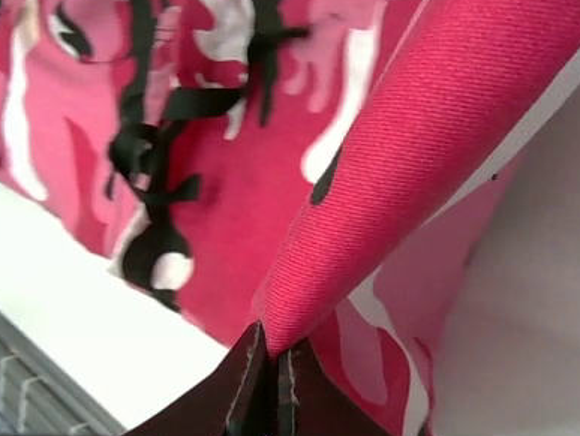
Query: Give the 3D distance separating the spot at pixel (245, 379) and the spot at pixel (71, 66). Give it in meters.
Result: 0.404 m
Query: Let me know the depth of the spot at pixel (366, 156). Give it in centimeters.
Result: 10.4 cm
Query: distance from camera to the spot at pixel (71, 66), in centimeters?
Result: 44.9 cm
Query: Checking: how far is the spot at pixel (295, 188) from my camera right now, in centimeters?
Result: 30.4 cm
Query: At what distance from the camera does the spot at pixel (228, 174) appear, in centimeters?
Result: 33.5 cm
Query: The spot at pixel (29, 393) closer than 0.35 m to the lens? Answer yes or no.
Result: no
